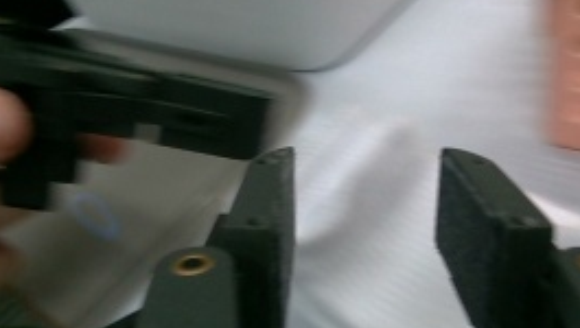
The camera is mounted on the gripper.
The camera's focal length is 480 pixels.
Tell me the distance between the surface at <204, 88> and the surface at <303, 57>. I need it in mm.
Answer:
About 139 millimetres.
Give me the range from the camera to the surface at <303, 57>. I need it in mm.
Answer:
284 millimetres or so.
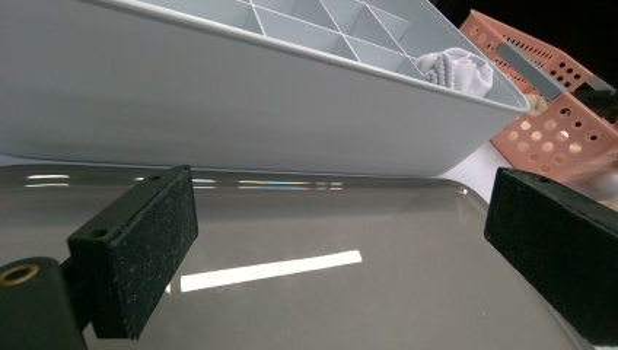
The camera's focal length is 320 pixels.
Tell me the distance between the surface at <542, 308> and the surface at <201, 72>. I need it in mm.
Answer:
About 245 millimetres.
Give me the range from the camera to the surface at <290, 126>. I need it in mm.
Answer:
149 millimetres or so.
